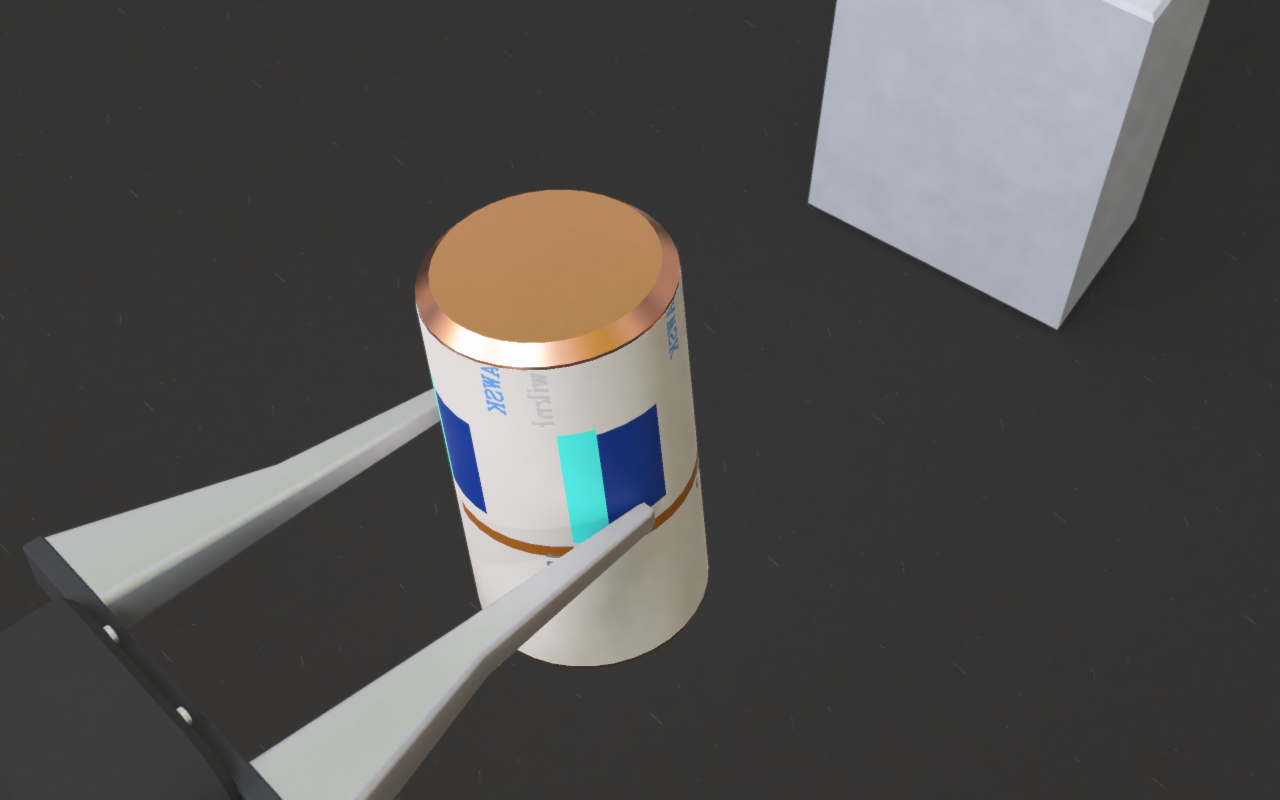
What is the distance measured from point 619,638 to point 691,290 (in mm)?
1140

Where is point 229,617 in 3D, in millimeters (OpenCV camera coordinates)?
(-299, 159, 1490)

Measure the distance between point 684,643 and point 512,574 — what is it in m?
0.958

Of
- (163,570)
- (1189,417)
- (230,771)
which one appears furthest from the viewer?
(1189,417)

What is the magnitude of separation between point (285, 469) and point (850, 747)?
0.963 m

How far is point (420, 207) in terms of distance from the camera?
1.727 meters

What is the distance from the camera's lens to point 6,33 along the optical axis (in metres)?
1.834

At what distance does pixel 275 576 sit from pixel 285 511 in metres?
0.998

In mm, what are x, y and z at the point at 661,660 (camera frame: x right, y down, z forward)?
(16, 189, 1480)

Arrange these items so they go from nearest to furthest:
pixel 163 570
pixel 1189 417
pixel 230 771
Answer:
1. pixel 230 771
2. pixel 163 570
3. pixel 1189 417

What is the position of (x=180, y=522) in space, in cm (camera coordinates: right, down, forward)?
(-11.8, 3.2, 52.6)

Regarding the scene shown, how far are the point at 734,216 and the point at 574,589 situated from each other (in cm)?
124.5

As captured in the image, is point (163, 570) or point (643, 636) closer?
point (163, 570)

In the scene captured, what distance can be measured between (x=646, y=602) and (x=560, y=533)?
40 millimetres

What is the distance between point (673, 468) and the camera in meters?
0.527

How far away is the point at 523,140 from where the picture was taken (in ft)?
5.824

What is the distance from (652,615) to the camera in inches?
21.81

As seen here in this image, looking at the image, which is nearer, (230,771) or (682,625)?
(230,771)

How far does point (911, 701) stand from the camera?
4.809 ft

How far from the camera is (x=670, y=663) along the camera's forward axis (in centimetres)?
147.8

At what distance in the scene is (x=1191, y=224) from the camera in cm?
174.0

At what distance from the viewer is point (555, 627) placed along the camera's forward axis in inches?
21.68

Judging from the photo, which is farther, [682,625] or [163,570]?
[682,625]
